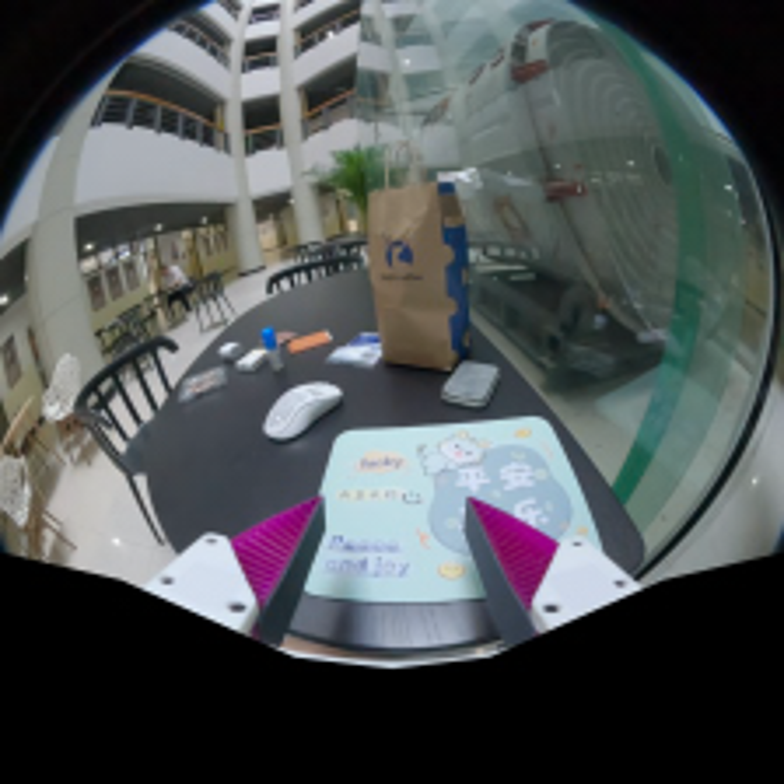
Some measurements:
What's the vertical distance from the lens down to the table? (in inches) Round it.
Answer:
about 9 inches
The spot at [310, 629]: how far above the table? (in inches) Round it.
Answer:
about 0 inches
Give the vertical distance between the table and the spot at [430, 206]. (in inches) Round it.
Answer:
about 10 inches
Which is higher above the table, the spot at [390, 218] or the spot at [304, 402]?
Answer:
the spot at [390, 218]
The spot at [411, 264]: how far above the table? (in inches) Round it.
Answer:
about 7 inches
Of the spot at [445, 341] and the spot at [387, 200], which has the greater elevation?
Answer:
the spot at [387, 200]
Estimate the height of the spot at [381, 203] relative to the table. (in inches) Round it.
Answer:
about 10 inches
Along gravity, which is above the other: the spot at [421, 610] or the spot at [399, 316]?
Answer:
the spot at [399, 316]
